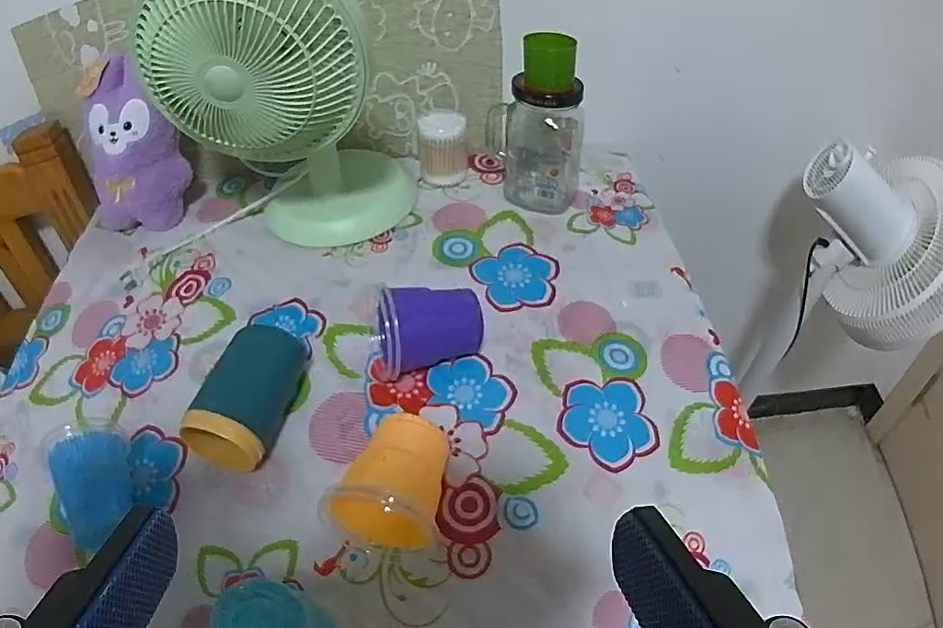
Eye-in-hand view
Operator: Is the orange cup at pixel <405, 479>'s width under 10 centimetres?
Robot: yep
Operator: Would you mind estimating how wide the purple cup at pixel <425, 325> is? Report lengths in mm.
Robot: about 58 millimetres
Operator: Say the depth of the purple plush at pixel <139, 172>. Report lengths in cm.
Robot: about 58.7 centimetres
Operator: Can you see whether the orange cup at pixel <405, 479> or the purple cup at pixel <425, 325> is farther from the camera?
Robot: the purple cup
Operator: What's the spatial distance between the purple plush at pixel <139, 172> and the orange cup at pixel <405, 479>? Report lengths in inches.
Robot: about 19.2 inches
